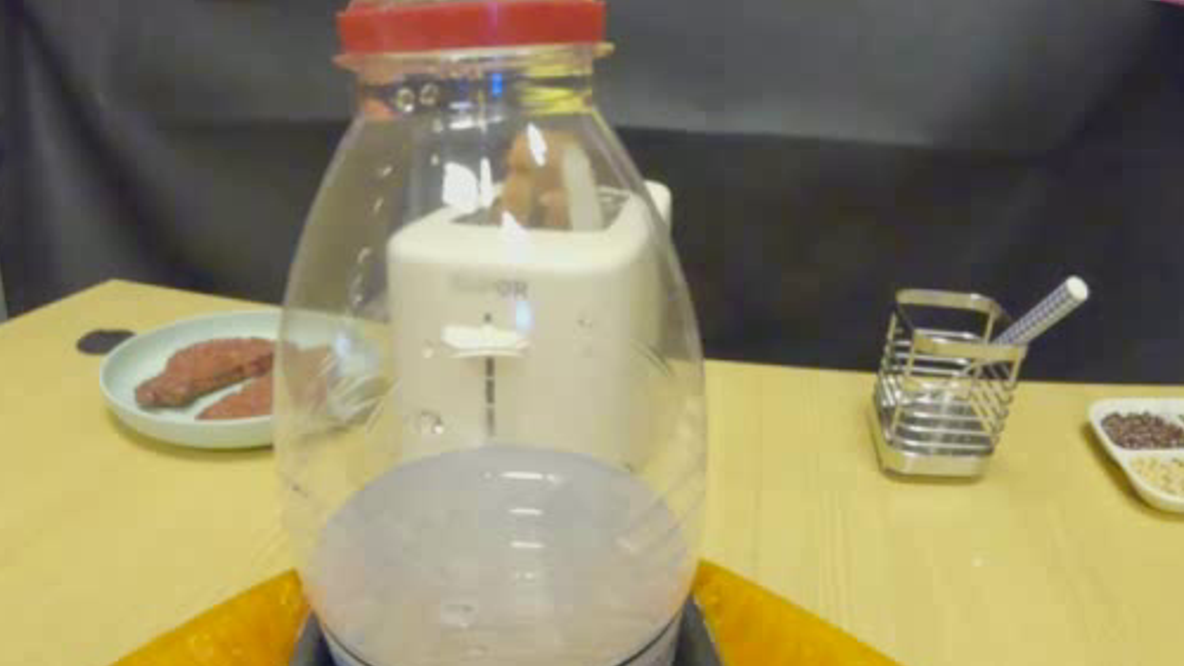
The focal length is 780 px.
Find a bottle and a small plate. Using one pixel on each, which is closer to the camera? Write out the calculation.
Bottle: pixel (493, 413), depth ≈ 8.8 cm
Small plate: pixel (252, 323), depth ≈ 63.1 cm
Compare the depths: 8.8 < 63.1
Closer: bottle
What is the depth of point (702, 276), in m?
0.66
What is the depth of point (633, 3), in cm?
63.6
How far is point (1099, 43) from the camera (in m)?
0.51
